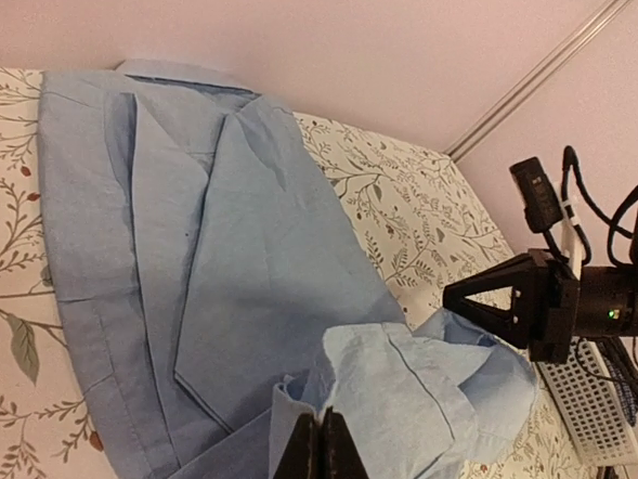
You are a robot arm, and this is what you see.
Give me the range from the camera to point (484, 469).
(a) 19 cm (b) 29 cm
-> b
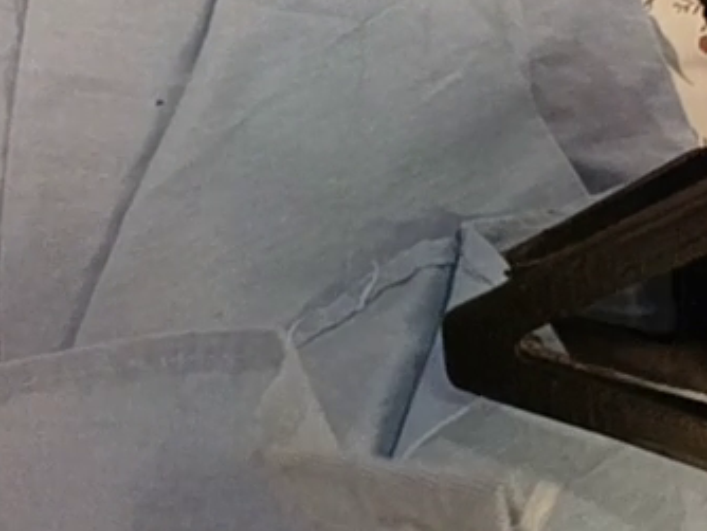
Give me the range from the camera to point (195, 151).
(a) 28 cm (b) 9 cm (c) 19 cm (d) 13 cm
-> c
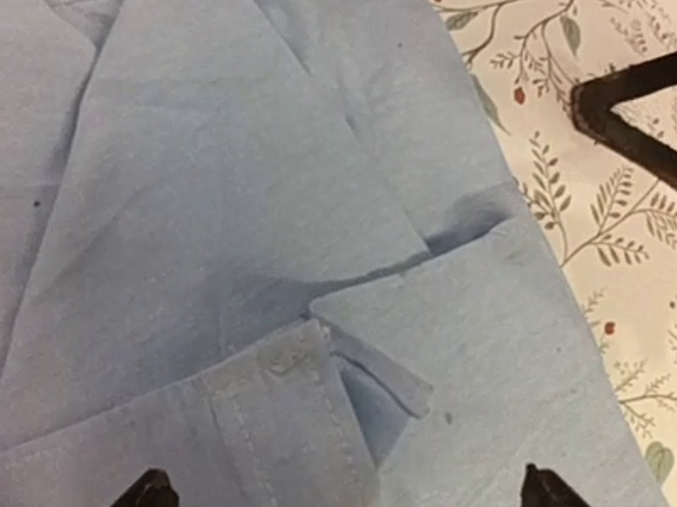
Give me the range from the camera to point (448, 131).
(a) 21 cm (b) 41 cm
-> a
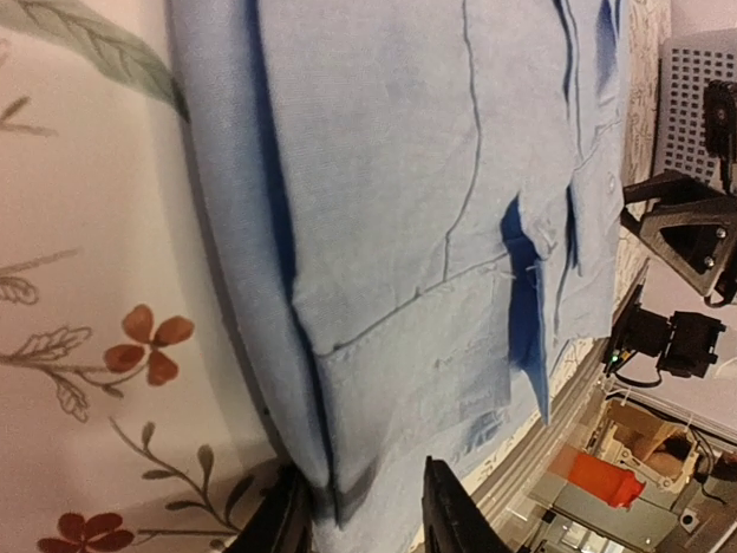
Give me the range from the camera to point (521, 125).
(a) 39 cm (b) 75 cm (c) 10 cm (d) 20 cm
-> c
